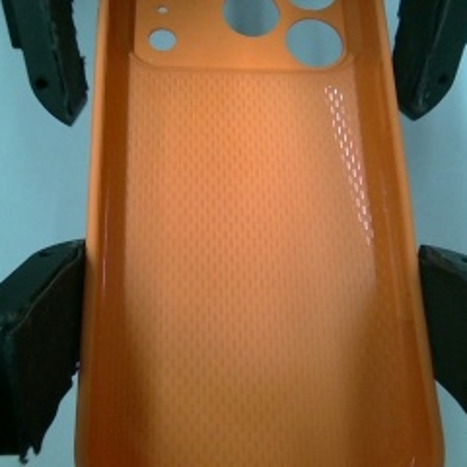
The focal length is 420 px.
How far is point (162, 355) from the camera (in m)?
0.10
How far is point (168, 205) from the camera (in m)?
0.10
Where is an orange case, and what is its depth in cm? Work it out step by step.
Position in the image: (257, 366)
Endpoints: (88, 233), (411, 233)
Span in pixels = 411 - 88 = 323 px
Real span: about 6.9 cm
Depth = focal length * real span / span in pixels = 420 * 6.9 / 323 = 9.0 cm
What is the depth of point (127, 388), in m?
0.09
